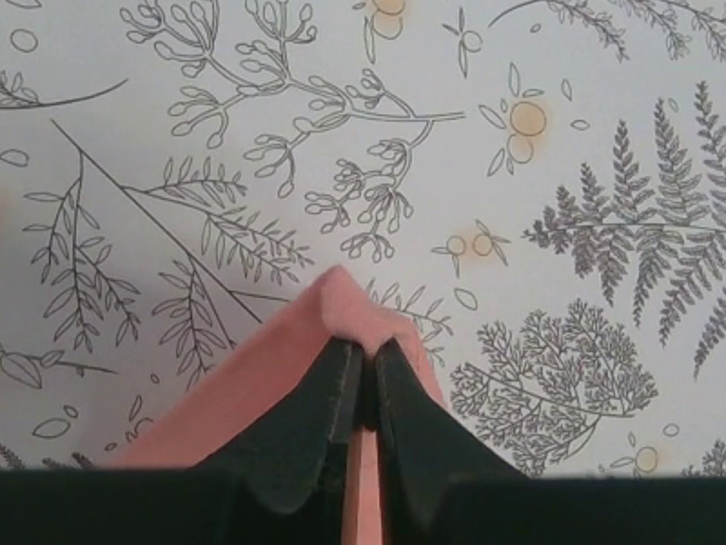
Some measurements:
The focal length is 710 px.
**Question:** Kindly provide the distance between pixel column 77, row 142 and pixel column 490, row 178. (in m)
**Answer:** 0.121m.

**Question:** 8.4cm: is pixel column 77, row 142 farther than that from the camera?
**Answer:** Yep.

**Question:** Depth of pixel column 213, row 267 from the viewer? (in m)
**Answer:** 0.198m.

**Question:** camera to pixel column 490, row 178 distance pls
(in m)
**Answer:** 0.223m.

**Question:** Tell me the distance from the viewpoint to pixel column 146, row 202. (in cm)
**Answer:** 19.3cm.

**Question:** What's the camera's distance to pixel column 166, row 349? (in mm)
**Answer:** 194mm.

